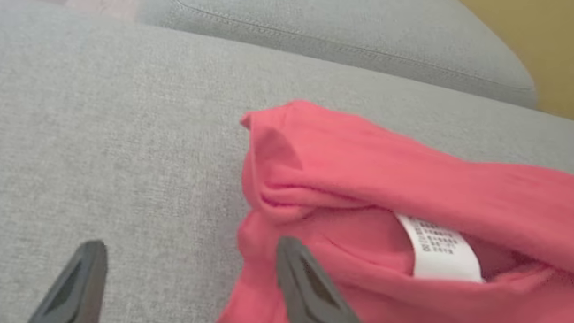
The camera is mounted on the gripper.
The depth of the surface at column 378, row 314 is 6.0in.
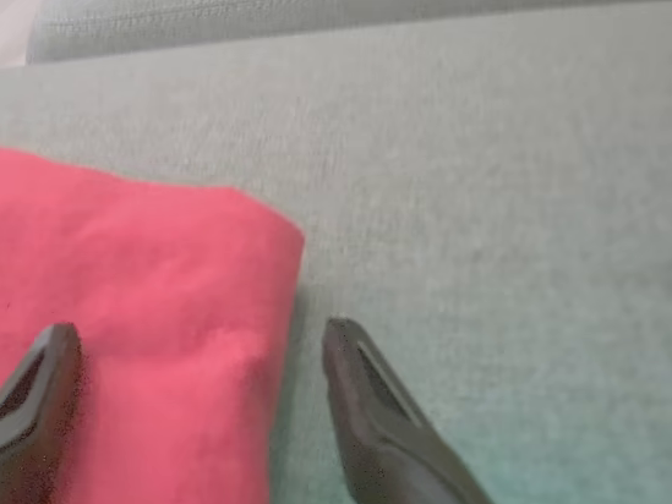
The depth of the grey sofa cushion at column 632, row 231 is 6.3in.
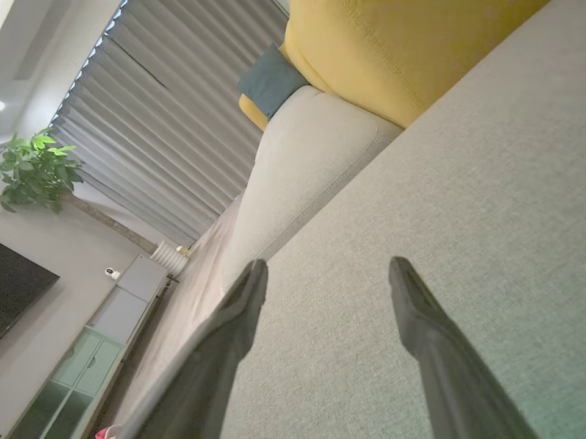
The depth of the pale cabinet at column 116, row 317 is 98.4in.
